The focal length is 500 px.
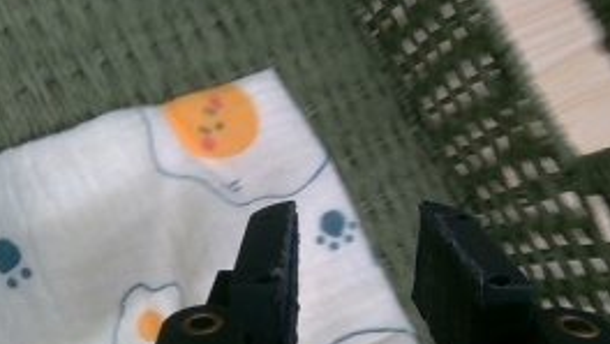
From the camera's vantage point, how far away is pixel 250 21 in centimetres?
21.9

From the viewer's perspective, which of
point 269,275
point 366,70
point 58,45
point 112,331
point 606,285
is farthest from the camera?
point 366,70

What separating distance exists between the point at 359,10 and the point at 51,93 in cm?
13.3

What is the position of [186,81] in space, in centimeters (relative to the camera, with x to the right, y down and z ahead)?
(-4.8, -3.6, 20.5)

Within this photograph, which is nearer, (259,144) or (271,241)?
(271,241)

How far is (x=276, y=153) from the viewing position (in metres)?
0.193

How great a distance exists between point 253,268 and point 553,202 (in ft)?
0.457

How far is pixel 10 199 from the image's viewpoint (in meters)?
0.151

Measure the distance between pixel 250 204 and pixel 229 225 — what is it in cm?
1.2

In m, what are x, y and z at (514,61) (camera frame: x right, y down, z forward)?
(0.070, -0.037, 0.169)

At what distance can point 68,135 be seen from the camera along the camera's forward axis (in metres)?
0.157

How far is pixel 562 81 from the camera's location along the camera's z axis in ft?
0.873

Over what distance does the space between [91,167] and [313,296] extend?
3.45 inches

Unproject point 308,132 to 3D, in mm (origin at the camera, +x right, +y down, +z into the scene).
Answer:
(1, -15, 203)

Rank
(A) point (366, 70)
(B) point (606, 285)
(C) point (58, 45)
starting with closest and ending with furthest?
(B) point (606, 285), (C) point (58, 45), (A) point (366, 70)

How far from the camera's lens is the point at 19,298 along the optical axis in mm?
147

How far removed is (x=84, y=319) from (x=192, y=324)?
95 millimetres

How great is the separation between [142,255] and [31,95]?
80 mm

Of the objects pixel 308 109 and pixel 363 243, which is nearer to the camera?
pixel 363 243

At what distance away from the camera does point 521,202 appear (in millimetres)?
193

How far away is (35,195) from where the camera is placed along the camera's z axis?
0.496 feet

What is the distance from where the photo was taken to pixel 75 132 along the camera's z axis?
0.517 ft

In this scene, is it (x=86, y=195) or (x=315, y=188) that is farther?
(x=315, y=188)
